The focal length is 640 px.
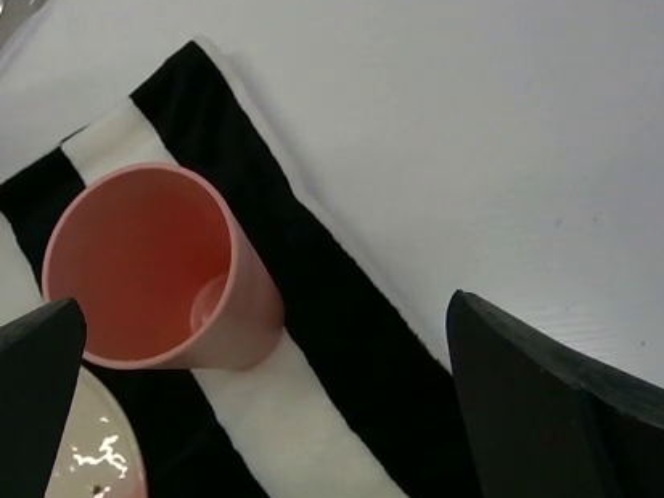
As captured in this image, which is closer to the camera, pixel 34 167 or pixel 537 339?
pixel 537 339

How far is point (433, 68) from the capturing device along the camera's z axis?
402mm

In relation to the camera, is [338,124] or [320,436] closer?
[320,436]

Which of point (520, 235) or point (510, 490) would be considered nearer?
point (510, 490)

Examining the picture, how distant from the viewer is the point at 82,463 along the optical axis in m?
0.36

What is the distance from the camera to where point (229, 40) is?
43.7 centimetres

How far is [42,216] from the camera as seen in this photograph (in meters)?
0.41

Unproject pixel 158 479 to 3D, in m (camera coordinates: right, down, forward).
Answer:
(-0.095, 0.126, 0.345)

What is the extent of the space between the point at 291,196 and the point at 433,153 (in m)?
0.09

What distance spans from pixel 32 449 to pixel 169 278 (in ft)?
0.72

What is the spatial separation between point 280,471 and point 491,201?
0.621ft

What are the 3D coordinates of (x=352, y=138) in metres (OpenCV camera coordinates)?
(0.013, -0.069, 0.396)

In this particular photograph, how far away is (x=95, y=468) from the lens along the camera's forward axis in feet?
1.16

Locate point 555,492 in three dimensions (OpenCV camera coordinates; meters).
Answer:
(0.030, 0.032, 0.088)

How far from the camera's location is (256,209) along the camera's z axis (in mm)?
380

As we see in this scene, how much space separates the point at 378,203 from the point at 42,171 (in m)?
0.23

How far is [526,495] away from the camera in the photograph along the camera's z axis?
100 millimetres

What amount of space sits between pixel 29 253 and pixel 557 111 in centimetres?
34.4

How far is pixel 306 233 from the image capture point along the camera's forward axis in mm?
367

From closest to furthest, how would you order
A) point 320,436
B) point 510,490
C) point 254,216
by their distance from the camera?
point 510,490 < point 320,436 < point 254,216

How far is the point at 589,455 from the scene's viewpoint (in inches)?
3.02

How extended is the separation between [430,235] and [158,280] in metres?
0.15

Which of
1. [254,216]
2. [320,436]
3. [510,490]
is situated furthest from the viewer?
[254,216]
